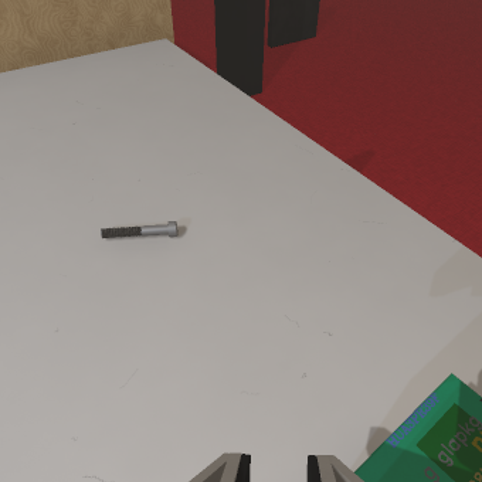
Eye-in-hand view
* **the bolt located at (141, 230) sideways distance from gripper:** left by 106 millimetres
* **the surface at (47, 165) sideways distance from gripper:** left by 208 millimetres
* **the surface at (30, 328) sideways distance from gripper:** left by 159 millimetres
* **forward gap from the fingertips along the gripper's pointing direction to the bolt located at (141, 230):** 227 millimetres
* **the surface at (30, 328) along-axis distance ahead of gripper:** 172 millimetres
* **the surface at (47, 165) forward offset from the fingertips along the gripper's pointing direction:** 288 millimetres
